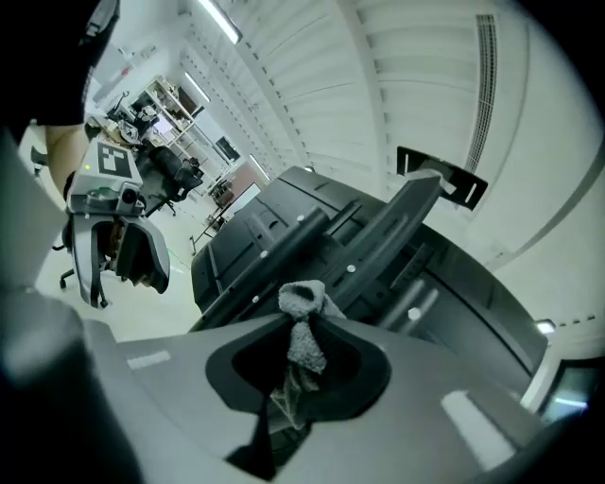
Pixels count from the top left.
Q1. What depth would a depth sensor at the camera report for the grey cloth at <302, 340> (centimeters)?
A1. 8.6 cm

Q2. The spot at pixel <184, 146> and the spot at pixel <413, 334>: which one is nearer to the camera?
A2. the spot at pixel <413, 334>

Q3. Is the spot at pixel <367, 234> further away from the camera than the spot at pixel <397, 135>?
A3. no

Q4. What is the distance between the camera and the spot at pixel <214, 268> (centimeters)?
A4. 48.8 cm

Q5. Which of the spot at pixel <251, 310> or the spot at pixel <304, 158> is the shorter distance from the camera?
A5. the spot at pixel <251, 310>

